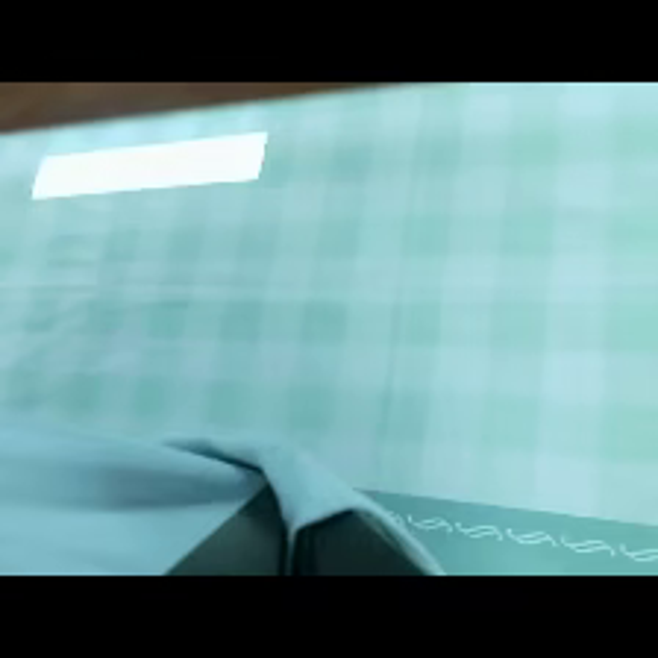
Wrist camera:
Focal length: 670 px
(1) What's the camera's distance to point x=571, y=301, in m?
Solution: 0.501 m.
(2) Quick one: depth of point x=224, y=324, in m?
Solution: 0.611 m.
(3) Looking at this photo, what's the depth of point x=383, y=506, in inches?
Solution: 20.0 in.
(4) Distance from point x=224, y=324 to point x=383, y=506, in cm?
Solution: 21.9 cm.
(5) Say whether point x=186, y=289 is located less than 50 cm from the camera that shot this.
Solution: No.
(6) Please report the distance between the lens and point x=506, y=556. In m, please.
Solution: 0.462 m.
